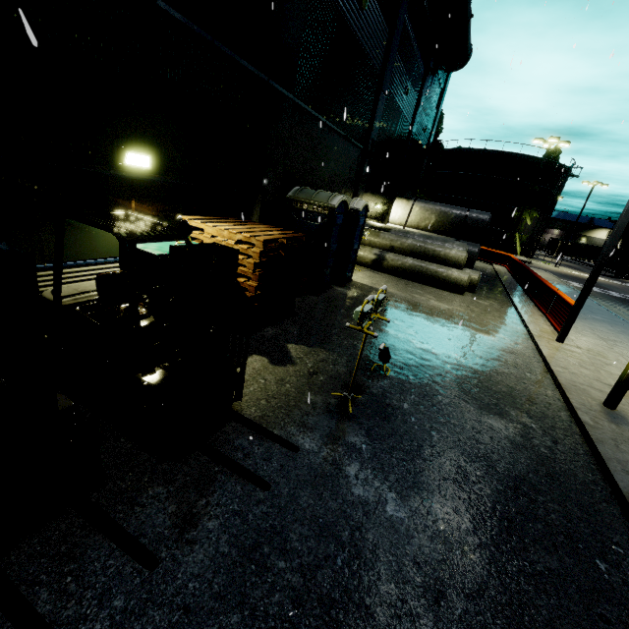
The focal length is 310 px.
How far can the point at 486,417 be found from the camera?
17.4 ft

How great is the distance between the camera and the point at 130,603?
2232 millimetres

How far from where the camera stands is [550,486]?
4.11 m

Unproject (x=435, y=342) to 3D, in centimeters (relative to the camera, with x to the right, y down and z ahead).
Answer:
(309, 71, 801)

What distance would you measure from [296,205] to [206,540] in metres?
8.29

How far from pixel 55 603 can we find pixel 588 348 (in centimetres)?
1258

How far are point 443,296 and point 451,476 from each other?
10.1 metres

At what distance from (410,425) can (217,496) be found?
2.89m

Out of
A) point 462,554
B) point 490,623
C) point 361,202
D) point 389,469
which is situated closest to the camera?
point 490,623

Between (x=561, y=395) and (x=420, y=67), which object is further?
(x=420, y=67)

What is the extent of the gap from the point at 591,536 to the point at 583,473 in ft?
4.00

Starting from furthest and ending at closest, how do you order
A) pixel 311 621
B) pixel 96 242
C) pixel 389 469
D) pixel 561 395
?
pixel 561 395
pixel 96 242
pixel 389 469
pixel 311 621

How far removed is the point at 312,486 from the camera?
11.2ft

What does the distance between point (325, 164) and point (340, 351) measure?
327 inches

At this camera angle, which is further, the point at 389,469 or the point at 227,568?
the point at 389,469

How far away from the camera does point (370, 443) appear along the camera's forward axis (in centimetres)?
418

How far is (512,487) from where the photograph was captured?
3.95m

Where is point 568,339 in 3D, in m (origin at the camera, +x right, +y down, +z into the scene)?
(8.12, 0.80, 10.05)

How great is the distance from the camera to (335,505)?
325 cm

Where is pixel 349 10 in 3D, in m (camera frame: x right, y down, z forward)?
(1.10, -9.58, 9.91)

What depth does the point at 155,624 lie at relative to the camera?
7.09 feet

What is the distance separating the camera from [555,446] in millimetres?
4914

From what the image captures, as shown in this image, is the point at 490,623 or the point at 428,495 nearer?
the point at 490,623
